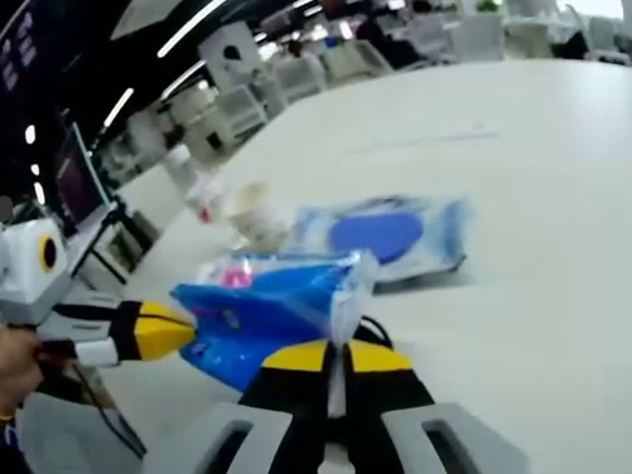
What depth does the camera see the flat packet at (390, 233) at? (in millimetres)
278 mm
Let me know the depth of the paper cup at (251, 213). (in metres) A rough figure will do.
0.31 m
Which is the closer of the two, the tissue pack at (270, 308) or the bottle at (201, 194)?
the tissue pack
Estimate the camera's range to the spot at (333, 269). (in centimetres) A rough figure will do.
15 cm
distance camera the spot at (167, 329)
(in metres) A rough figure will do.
0.16 m
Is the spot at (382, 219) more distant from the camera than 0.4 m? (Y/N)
N
